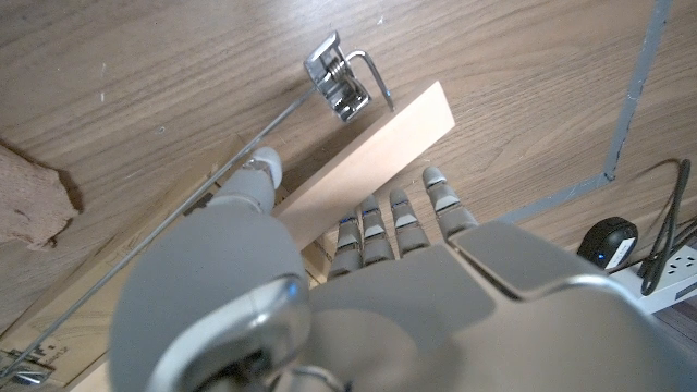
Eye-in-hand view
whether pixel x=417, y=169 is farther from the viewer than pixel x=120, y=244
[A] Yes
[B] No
A

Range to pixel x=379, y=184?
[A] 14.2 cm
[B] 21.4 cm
A

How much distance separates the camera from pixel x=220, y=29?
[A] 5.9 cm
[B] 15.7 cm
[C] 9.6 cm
B

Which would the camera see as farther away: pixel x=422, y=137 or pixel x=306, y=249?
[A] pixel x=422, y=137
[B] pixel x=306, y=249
B

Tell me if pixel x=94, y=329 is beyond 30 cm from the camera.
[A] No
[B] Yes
A

